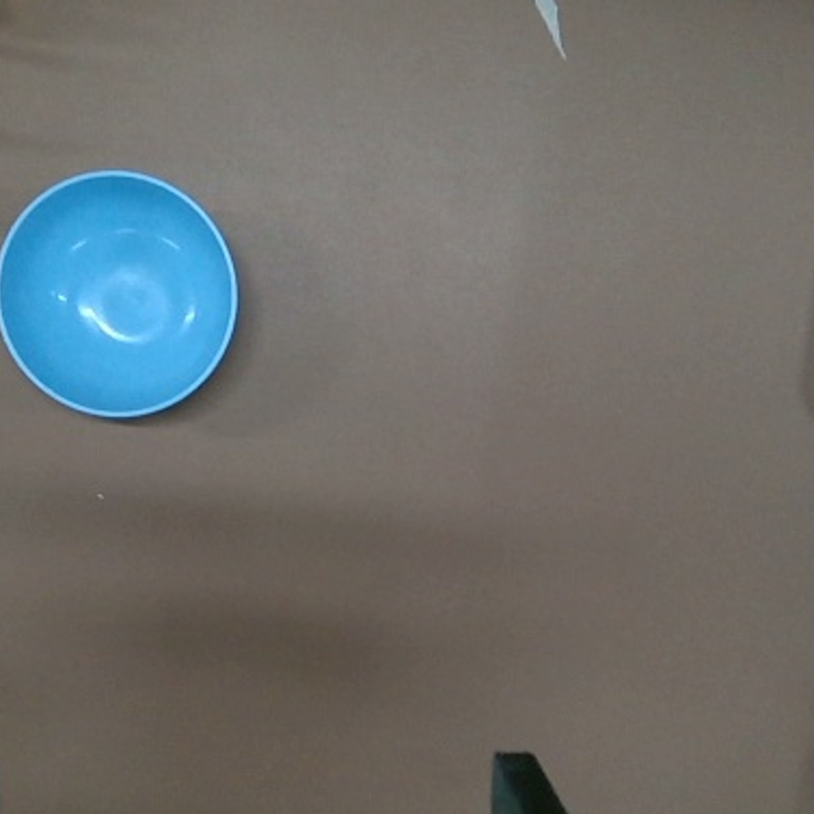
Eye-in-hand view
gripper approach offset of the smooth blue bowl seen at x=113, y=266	34.4 cm
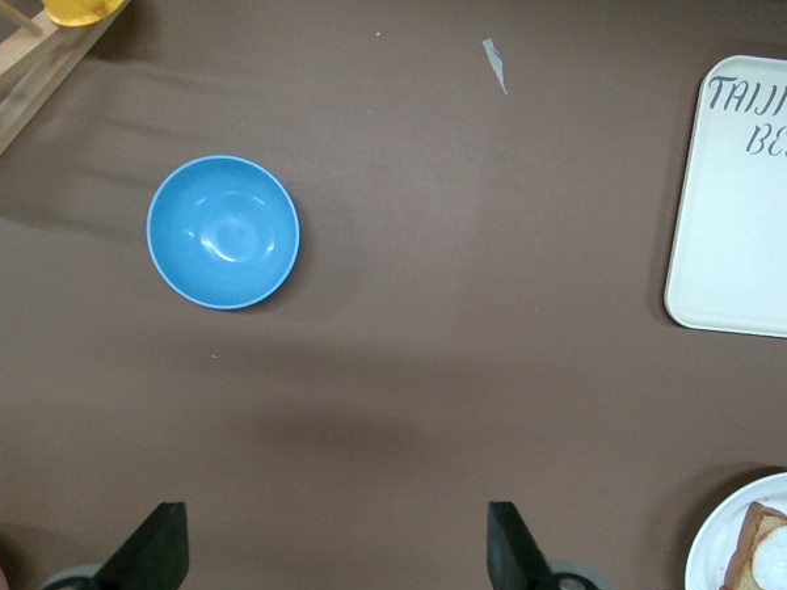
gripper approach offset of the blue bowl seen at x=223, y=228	33.1 cm
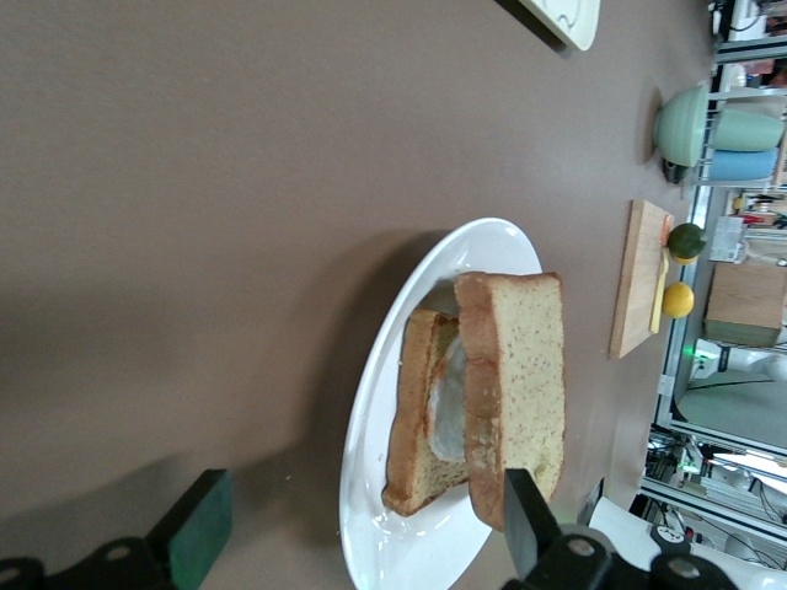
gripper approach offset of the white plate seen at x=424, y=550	10.9 cm
